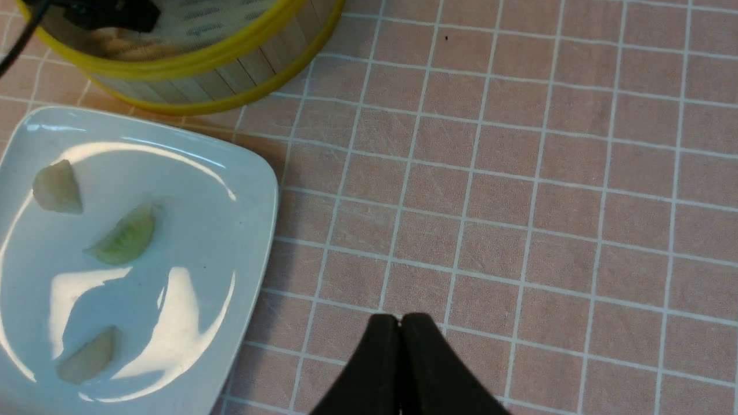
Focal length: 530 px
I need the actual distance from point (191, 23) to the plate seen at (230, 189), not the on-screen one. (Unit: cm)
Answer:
14.2
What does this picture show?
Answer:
A pale plate holding three small dumpling-like pieces sits on a tiled surface beside a round yellow-rimmed basket, with a dark gripper at the bottom edge.
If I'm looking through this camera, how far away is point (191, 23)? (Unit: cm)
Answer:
43.4
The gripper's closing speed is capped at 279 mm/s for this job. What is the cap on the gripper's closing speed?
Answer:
The closing speed is capped at 279 mm/s.
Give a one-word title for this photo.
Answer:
Dumplings
